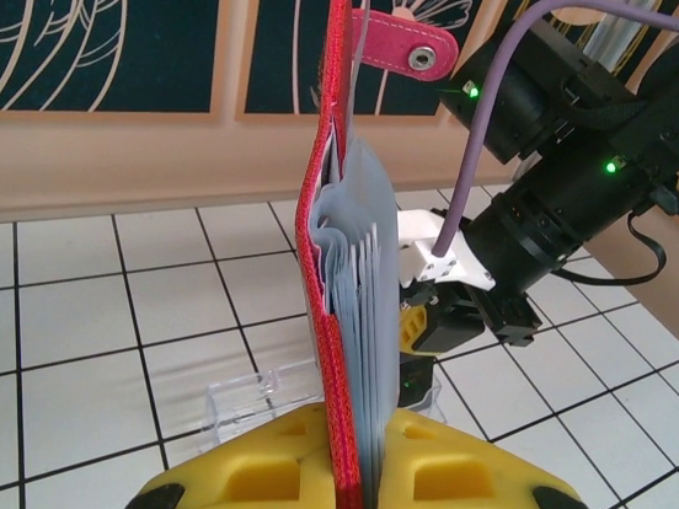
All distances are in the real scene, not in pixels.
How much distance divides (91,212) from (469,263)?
1.578 ft

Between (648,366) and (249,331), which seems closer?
(249,331)

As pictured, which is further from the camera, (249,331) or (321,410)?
(249,331)

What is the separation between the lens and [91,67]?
50.5 centimetres

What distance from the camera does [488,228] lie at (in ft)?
0.981

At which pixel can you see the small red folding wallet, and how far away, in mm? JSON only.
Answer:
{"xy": [311, 266], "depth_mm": 79}

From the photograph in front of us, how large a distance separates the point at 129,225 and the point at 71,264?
0.085m

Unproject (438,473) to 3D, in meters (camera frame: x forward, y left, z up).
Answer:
(0.072, -0.015, -0.033)

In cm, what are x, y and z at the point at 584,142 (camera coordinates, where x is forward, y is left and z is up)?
(26.7, -13.6, 6.3)

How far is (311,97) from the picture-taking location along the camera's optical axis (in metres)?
0.641

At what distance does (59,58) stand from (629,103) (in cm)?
50.7

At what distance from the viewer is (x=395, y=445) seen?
0.246 ft

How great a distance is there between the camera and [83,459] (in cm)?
38.5

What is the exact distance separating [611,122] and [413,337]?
0.582ft

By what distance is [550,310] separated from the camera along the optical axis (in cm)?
66.3

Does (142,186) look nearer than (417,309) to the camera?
No

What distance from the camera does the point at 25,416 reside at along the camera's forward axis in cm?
39.8

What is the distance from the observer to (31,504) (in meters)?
0.355
